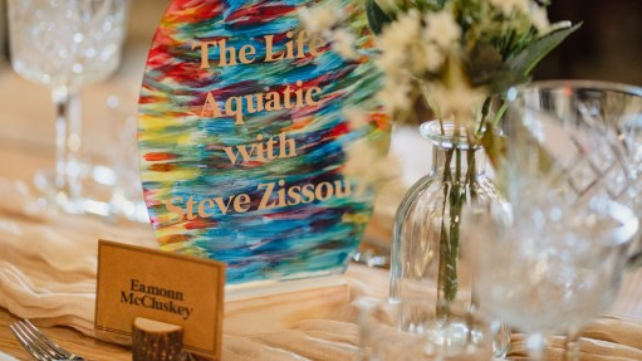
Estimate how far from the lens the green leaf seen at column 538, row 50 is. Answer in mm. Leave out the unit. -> 776
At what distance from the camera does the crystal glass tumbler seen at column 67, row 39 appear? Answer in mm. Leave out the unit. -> 1038
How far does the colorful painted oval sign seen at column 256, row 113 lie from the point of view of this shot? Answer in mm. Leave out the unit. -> 864
